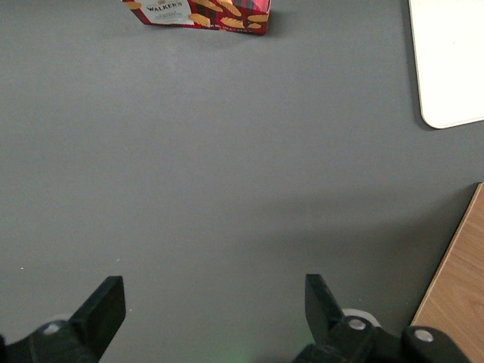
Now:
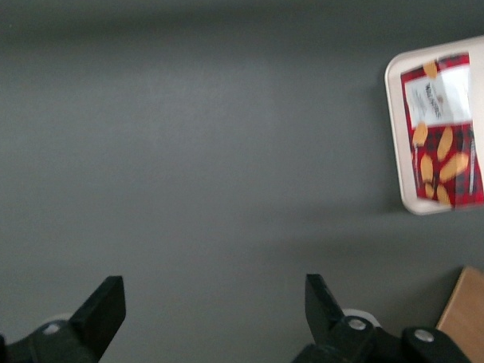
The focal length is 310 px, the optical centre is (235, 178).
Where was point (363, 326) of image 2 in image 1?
on the gripper
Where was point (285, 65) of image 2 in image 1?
out of view
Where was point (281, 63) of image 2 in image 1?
out of view
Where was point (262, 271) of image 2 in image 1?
[284, 194]
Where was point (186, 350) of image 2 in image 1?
[210, 276]
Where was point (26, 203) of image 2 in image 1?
[42, 136]
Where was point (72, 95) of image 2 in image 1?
[85, 17]
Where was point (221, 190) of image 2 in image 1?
[242, 113]
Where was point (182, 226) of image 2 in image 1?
[204, 152]
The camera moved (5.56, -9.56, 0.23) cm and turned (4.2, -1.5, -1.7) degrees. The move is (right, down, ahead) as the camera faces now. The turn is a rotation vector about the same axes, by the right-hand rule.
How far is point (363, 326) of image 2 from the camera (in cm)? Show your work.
In image 1: it moves with the camera, so can't triangulate
Estimated depth: about 10.0 cm
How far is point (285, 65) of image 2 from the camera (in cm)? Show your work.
In image 1: out of view, so can't triangulate
Estimated depth: about 52.4 cm
